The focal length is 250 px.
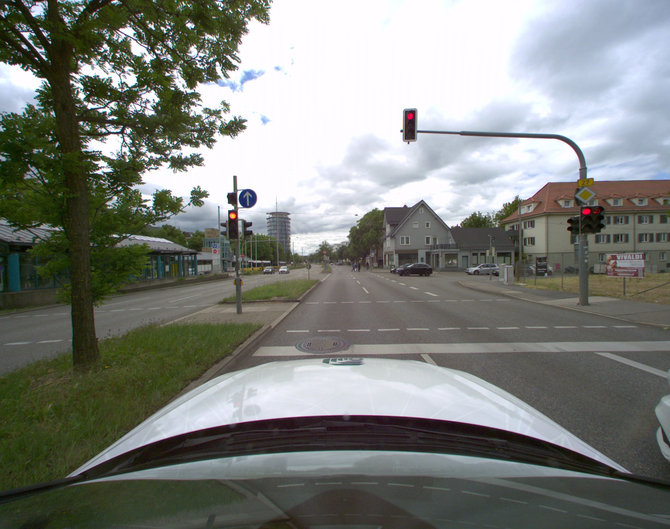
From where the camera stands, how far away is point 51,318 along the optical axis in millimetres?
8930

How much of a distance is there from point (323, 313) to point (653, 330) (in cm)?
770

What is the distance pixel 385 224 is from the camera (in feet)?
167

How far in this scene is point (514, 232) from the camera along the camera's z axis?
144 ft

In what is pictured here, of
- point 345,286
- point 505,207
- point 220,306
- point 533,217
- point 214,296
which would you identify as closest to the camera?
point 220,306

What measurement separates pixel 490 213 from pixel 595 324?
196 feet

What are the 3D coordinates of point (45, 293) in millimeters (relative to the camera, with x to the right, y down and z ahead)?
(-14673, 1475, 12497)

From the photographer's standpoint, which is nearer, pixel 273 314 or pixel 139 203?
pixel 139 203

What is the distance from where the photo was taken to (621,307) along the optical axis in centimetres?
758

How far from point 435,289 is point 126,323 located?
44.0 ft

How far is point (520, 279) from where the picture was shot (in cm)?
1692

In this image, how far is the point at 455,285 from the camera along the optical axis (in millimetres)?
16604

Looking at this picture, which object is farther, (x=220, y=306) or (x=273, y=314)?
(x=220, y=306)

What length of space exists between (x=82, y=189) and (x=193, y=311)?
5.88m

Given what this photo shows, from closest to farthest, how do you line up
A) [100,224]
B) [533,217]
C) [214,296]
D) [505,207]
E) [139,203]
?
[100,224]
[139,203]
[214,296]
[533,217]
[505,207]

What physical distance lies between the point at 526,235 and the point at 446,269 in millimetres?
17278

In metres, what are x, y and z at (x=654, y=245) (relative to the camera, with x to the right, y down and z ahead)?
(49.61, -2.70, 39.56)

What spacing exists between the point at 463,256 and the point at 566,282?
2690 centimetres

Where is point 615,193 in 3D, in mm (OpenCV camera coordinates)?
(44345, -10970, 40254)

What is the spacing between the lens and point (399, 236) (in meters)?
43.6

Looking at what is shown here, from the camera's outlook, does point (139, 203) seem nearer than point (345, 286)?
Yes

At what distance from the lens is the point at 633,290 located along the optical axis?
10273mm

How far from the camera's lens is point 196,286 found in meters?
22.6
